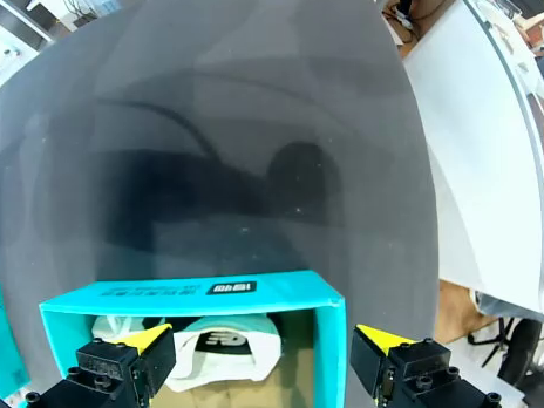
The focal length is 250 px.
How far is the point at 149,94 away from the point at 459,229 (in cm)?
110.4

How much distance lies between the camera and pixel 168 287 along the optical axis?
0.942ft

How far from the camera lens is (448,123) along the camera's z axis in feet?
2.566

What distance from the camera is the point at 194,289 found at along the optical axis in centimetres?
27.6

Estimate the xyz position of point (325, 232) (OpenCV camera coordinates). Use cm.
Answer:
(7.8, 4.1, 35.3)

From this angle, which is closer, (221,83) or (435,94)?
(221,83)

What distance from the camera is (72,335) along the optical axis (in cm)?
23.4

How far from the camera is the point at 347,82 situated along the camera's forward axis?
37.7 cm

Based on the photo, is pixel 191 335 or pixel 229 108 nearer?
pixel 191 335

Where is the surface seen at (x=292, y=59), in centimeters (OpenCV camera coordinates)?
(3.6, -25.2, 37.7)

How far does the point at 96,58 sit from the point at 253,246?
0.526m

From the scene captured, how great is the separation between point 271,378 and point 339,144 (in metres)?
0.385

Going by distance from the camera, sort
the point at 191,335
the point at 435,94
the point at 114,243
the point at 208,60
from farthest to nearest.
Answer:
the point at 435,94
the point at 208,60
the point at 114,243
the point at 191,335

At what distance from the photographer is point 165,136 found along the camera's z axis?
1.173 ft

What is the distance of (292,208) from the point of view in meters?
0.355

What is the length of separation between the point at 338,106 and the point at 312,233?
21.0 centimetres

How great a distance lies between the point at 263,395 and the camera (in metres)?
0.322

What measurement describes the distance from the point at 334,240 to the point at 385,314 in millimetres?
156

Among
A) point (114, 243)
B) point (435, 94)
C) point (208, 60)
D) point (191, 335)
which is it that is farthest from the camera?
point (435, 94)

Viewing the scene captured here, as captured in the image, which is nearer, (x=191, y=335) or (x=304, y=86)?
(x=191, y=335)

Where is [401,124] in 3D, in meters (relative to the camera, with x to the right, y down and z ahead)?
(0.223, -0.143, 0.375)

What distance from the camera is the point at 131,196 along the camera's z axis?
1.141 feet

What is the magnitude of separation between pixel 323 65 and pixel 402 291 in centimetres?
40.4
